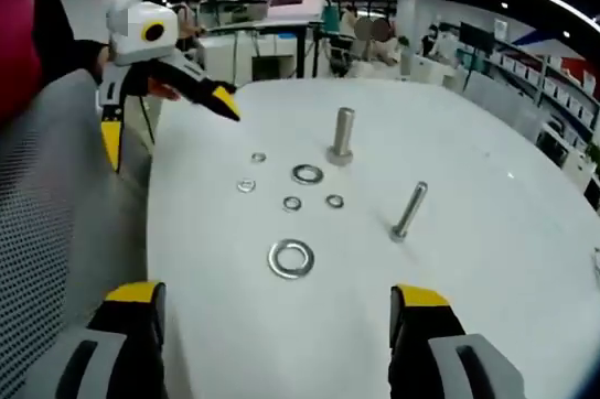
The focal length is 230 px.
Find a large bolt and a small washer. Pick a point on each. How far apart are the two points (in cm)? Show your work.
Large bolt: pixel (340, 155), depth ≈ 27.2 cm
Small washer: pixel (306, 174), depth ≈ 26.5 cm
Offset across the image ≈ 5.0 cm
Depth offset = 27.2 - 26.5 = 0.7 cm
Total distance = sqrt(offset across the image^2 + depth offset^2) = sqrt(5.0^2 + 0.7^2) = 5.0 cm
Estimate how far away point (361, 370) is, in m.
0.106
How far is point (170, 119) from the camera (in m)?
0.403
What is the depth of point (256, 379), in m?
0.107
